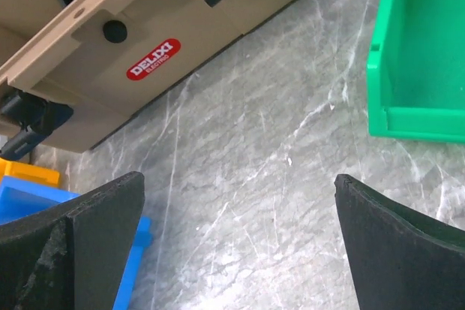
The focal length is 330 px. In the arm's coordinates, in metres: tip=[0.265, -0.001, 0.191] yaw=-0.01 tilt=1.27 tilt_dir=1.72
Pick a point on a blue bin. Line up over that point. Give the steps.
Blue bin: pixel (22, 197)
Where the gripper would land: (336, 220)
Gap right in the image ≈ -0.333 m
Gap up in the image ≈ 0.032 m
Image right, in the arm's axes = (cos(yaw), sin(yaw)) = (cos(-0.01), sin(-0.01)) = (1.000, -0.010)
Image up, in the arm's axes = (-sin(yaw), cos(yaw)) = (0.010, 1.000)
Move = gap right × image right + gap up × image up = -0.333 × (1.000, -0.010) + 0.032 × (0.010, 1.000) = (-0.333, 0.035) m
Target = tip + move = (0.265, -0.001) + (-0.333, 0.035) = (-0.068, 0.034) m
Length of the move = √((-0.333)² + 0.035²) = 0.335 m
Lined up to begin with (within 0.02 m)? 0.335 ≥ 0.02, so no
